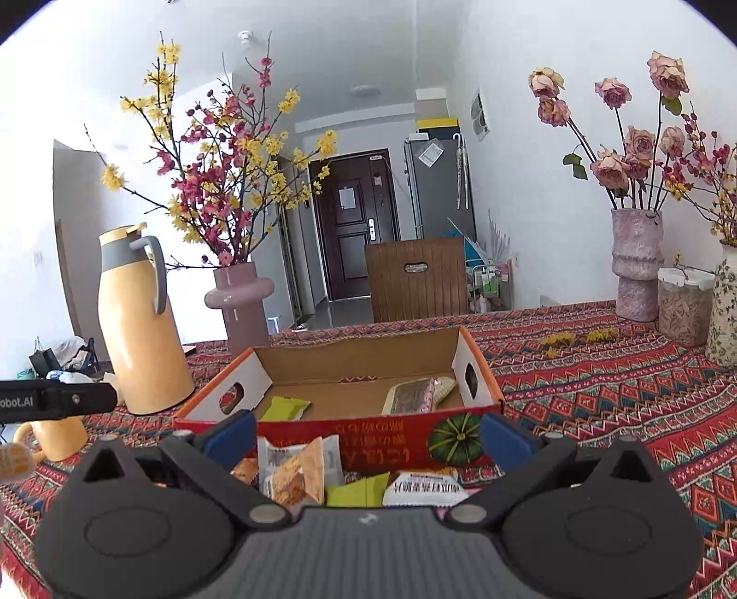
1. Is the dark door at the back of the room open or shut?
It looks shut.
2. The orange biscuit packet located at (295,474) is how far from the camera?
It's 9.5 inches away.
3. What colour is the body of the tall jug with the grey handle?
The jug's body is a pale yellow-orange.
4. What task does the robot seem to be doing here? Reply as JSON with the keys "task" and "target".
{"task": "packing small packets", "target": "open cardboard box"}
